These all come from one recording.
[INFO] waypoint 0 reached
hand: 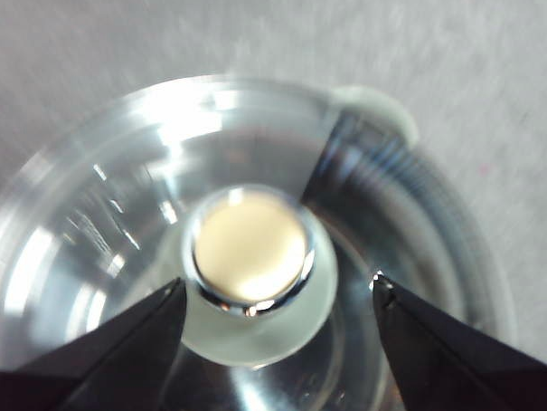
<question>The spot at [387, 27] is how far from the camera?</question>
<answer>about 47.8 centimeters</answer>
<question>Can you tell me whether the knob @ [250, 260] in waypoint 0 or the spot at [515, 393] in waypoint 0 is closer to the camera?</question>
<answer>the spot at [515, 393] in waypoint 0</answer>
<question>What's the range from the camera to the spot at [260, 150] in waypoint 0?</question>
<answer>about 25.3 centimeters</answer>
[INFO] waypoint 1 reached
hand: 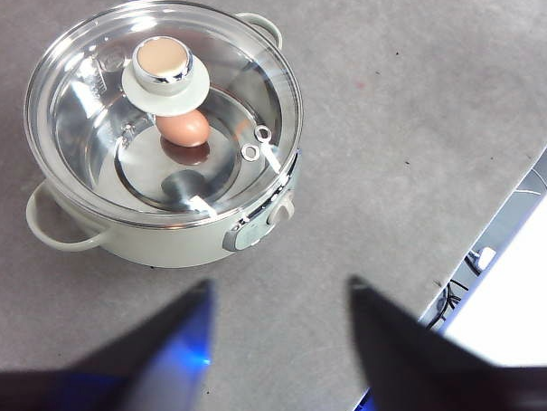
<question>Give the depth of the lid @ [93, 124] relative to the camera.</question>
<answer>about 42.3 centimeters</answer>
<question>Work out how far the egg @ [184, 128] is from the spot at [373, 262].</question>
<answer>about 26.4 centimeters</answer>
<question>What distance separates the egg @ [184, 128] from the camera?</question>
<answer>about 39.3 centimeters</answer>
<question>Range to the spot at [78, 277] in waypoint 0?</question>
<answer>about 22.1 centimeters</answer>
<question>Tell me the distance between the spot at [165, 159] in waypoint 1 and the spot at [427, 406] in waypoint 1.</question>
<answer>about 43.5 centimeters</answer>
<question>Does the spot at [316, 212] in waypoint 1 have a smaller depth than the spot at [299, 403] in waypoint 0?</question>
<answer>no</answer>
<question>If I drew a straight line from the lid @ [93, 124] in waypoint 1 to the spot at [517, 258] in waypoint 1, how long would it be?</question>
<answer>about 54.4 centimeters</answer>
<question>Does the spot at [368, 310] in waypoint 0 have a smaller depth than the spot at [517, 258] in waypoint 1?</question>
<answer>yes</answer>
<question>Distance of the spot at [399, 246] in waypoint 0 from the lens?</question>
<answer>about 24.6 centimeters</answer>
